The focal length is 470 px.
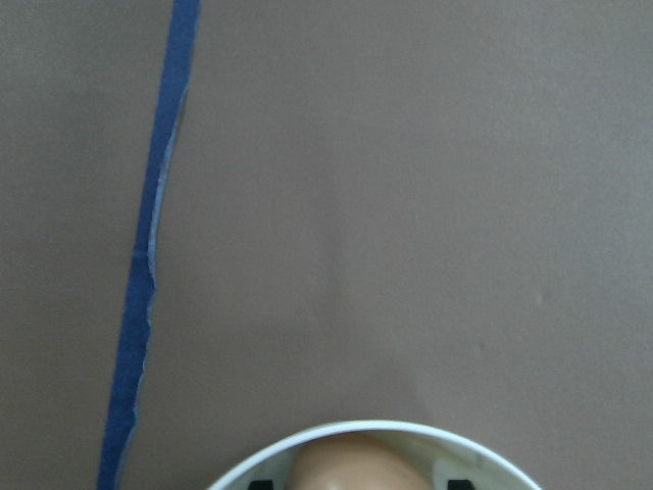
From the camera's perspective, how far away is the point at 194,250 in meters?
0.166

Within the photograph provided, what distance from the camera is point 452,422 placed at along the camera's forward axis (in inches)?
6.59

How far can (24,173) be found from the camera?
0.536 feet

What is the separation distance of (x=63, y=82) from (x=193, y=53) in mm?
46

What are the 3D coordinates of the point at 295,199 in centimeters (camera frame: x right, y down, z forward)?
(-1.1, -1.7, 17.1)

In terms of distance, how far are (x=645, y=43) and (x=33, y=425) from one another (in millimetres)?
267

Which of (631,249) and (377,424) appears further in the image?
(631,249)

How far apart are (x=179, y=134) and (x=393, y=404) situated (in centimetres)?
12.2

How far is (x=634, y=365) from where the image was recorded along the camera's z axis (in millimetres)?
175

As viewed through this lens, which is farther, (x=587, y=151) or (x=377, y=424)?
(x=587, y=151)

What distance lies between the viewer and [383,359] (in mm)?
168

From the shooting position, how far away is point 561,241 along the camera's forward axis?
17.8 centimetres

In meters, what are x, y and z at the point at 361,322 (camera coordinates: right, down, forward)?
(0.012, 0.026, 0.168)

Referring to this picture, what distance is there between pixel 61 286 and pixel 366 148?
0.117m

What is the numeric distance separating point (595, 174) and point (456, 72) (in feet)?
0.216

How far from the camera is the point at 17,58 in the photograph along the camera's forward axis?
16.7 centimetres

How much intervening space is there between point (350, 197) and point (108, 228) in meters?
0.085

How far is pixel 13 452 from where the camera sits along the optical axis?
6.06 inches

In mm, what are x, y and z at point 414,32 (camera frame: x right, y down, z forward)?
(33, -82, 181)

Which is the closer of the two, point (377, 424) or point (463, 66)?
point (377, 424)

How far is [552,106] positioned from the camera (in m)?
0.183
